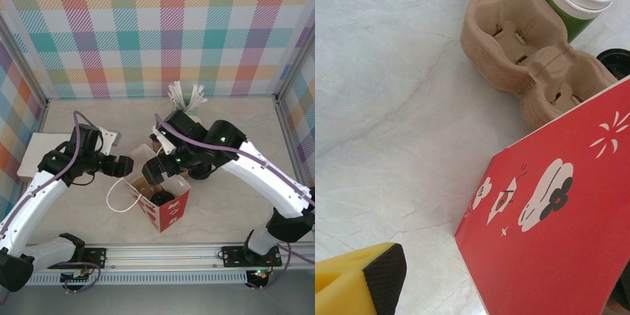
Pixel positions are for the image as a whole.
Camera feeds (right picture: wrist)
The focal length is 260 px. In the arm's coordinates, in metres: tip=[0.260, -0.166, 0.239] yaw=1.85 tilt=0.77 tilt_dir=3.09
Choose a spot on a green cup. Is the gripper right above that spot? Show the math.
Green cup: at (577, 13)
Going straight down, the gripper lands at: (455, 237)
Offset right in the picture ≈ 0.115 m
Offset up in the picture ≈ 0.245 m
Picture right, in the arm's axes = (cos(yaw), sin(yaw)) = (cos(1.85), sin(1.85)) = (-0.276, 0.961)
Picture up, in the arm's axes = (-sin(yaw), cos(yaw)) = (-0.961, -0.276)
Move = offset right × picture right + offset up × picture up = 0.115 × (-0.276, 0.961) + 0.245 × (-0.961, -0.276) = (-0.267, 0.043) m
Target = tip + move = (0.260, -0.166) + (-0.267, 0.043) = (-0.007, -0.123) m
Length of the move = √((-0.267)² + 0.043²) = 0.270 m
Lined up (within 0.02 m)? 0.270 ≥ 0.02, so no
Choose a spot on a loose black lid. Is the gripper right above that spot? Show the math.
Loose black lid: at (621, 62)
Going straight down, the gripper lands at: (455, 237)
Offset right in the picture ≈ 0.220 m
Offset up in the picture ≈ 0.239 m
Picture right, in the arm's axes = (cos(yaw), sin(yaw)) = (cos(1.85), sin(1.85)) = (-0.276, 0.961)
Picture up, in the arm's axes = (-sin(yaw), cos(yaw)) = (-0.961, -0.276)
Move = offset right × picture right + offset up × picture up = 0.220 × (-0.276, 0.961) + 0.239 × (-0.961, -0.276) = (-0.290, 0.145) m
Target = tip + move = (0.260, -0.166) + (-0.290, 0.145) = (-0.030, -0.021) m
Length of the move = √((-0.290)² + 0.145²) = 0.324 m
Lined up (within 0.02 m)? 0.324 ≥ 0.02, so no
